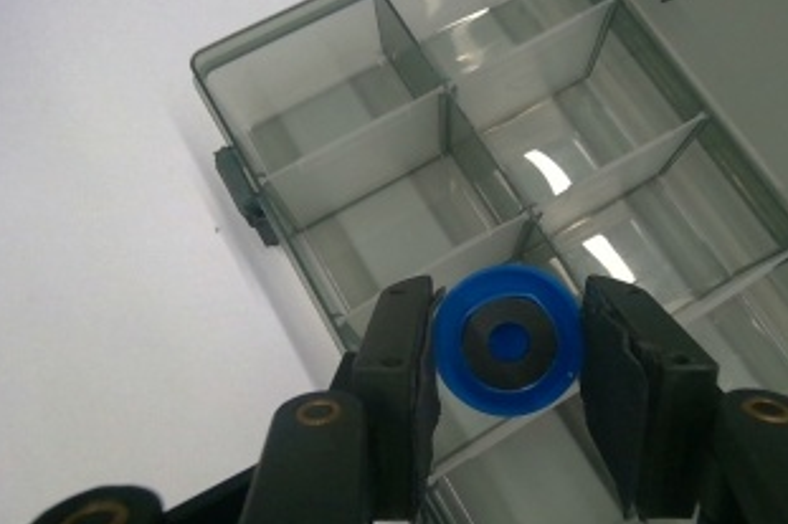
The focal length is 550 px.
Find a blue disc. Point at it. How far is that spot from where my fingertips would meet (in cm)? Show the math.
Where the fingertips would meet: at (503, 318), depth ≈ 11.2 cm
Blue disc: at (502, 282), depth ≈ 8.9 cm
Ahead = object depth - fingertip depth = 8.9 - 11.2 = -2.3 cm
Right of the fingertips ≈ -0.2 cm
Down from the fingertips ≈ -0.7 cm
Distance = √(ahead² + right² + down²) = √((-2.3)² + (-0.2)² + (-0.7)²) = 2.4 cm
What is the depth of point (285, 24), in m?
0.175
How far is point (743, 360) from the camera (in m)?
0.189
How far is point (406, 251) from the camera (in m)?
0.198
